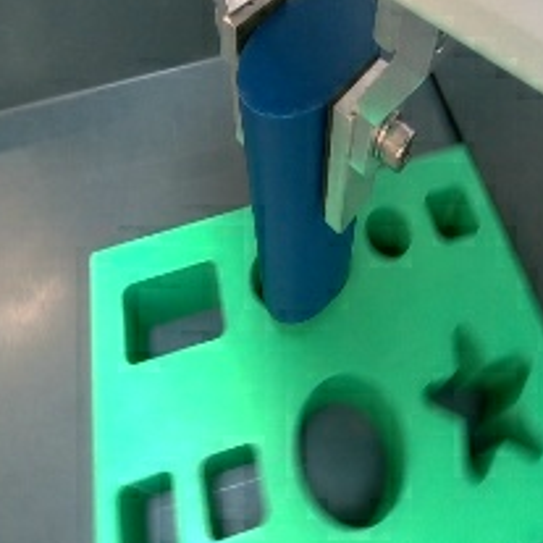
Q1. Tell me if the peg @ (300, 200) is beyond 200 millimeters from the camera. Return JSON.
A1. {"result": false}

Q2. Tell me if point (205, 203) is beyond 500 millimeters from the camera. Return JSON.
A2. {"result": false}

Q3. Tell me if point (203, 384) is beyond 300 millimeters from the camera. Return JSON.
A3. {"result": false}

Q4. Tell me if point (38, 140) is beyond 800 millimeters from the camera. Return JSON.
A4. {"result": false}

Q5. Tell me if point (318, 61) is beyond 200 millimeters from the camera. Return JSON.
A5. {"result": false}

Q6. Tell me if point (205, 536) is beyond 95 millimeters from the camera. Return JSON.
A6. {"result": true}

